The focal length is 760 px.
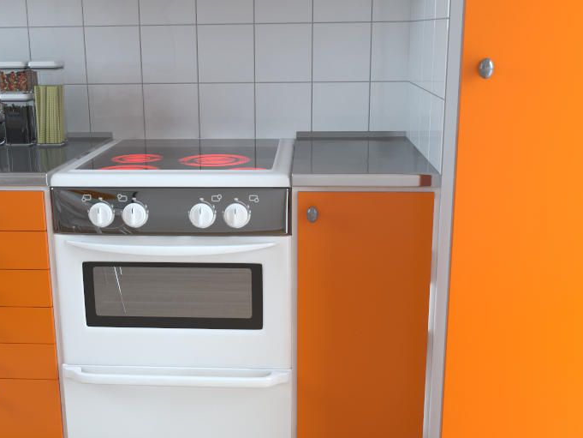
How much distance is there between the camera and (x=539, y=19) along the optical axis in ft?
4.99

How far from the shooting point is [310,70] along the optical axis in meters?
2.47

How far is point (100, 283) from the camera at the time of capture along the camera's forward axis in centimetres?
196

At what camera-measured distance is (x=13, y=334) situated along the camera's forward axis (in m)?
2.00

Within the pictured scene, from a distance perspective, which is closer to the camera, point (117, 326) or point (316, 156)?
point (117, 326)

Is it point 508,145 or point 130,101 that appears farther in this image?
point 130,101

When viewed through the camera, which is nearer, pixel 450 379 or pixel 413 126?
pixel 450 379

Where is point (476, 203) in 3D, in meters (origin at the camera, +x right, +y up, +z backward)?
(0.39, 0.03, -1.62)

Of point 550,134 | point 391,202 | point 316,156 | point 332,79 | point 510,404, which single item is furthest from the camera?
point 332,79

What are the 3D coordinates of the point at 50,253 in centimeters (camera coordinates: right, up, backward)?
(-63, -9, -195)

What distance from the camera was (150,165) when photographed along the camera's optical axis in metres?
1.99

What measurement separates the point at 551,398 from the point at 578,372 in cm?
8

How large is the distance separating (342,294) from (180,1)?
1125mm

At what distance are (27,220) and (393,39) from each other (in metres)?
1.27

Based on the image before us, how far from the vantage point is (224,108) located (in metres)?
2.51

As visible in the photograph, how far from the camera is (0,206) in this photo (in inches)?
75.2

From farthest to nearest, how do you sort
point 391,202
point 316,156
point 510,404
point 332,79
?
1. point 332,79
2. point 316,156
3. point 391,202
4. point 510,404

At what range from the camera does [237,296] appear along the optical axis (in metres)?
1.96

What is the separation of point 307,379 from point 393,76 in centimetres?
104

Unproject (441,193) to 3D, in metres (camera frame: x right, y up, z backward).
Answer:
(0.36, 0.06, -1.88)

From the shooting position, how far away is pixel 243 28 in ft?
8.02

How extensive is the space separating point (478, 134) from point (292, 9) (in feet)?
3.44

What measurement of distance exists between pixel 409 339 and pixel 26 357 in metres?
1.02
